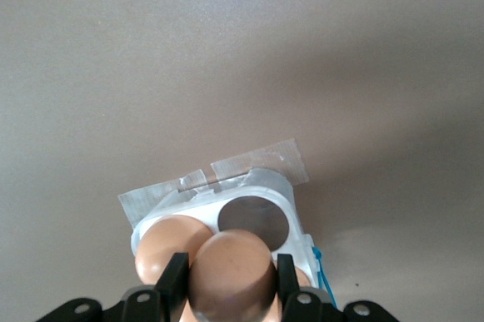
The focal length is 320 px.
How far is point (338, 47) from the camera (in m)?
0.176
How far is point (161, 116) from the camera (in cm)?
20.3
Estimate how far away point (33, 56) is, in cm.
20.0
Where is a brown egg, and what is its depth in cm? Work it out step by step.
Pixel: (232, 279)
Opposite edges: (192, 263), (271, 302)
Span in pixels = √((271 - 192)² + (302 - 263)²) = 88 px
Real span ≈ 4.0 cm
Depth = focal length · real span / span in pixels = 320 · 4.0 / 88 = 14.5 cm
